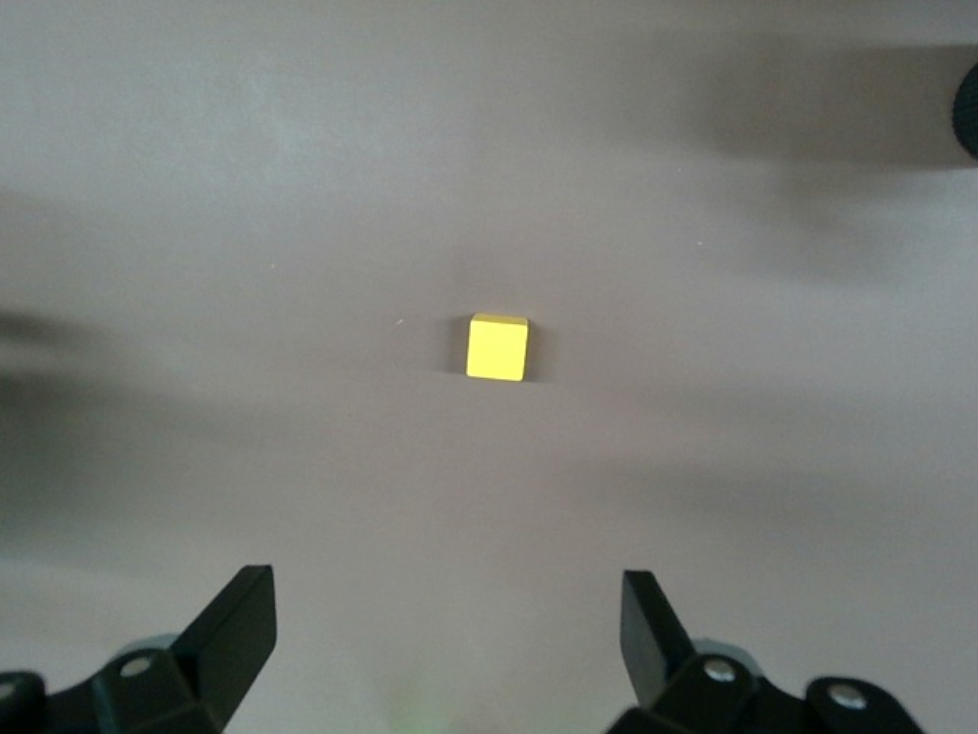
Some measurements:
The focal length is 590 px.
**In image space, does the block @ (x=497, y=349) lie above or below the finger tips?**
above

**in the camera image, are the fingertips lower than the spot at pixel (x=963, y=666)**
no

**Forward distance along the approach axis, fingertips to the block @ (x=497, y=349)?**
35.7 centimeters

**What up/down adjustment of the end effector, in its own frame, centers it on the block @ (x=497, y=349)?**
3.6 centimeters up

